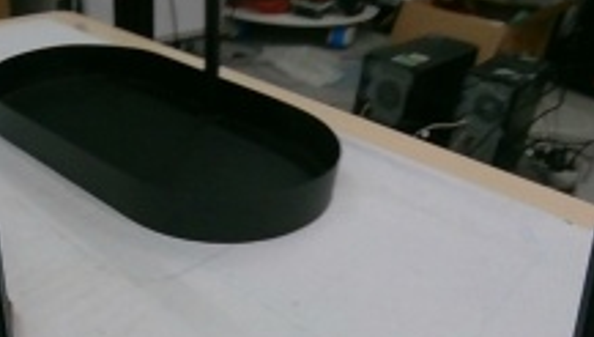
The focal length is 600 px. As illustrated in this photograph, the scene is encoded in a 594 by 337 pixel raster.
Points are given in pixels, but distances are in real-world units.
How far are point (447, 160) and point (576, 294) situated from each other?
195 millimetres

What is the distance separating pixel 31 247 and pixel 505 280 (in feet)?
0.836

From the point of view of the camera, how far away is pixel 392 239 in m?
0.354

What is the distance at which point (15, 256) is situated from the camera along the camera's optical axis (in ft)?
0.961

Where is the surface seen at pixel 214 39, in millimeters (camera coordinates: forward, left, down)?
(444, 62, -94)

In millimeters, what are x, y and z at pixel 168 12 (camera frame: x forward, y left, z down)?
(2263, 492, -587)

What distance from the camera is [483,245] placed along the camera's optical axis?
14.19 inches

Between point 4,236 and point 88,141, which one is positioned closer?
point 4,236

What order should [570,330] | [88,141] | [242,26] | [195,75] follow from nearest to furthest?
[570,330] < [88,141] < [195,75] < [242,26]

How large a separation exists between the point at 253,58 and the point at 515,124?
4.245 feet

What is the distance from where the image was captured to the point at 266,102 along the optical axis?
44.8 centimetres

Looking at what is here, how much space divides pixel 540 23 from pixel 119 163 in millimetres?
2528

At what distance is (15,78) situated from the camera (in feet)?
1.555

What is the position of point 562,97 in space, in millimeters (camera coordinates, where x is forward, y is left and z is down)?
(2783, -1145, -302)

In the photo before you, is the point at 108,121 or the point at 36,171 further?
the point at 108,121

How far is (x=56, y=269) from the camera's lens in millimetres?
288

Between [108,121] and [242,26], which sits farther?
[242,26]

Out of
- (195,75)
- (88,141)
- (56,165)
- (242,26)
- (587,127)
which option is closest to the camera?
(56,165)

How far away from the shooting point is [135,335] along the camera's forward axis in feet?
0.838

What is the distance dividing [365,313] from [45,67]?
0.359 meters

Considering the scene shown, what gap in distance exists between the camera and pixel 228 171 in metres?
0.399

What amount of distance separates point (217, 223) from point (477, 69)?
5.279 ft

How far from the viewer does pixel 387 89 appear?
5.743 feet
